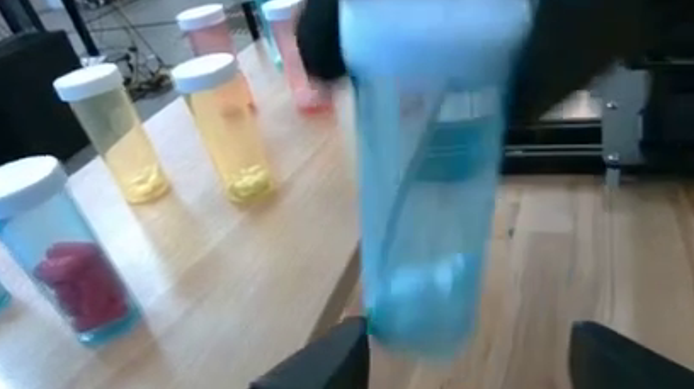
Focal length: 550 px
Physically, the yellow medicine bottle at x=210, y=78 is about 6 cm in length.
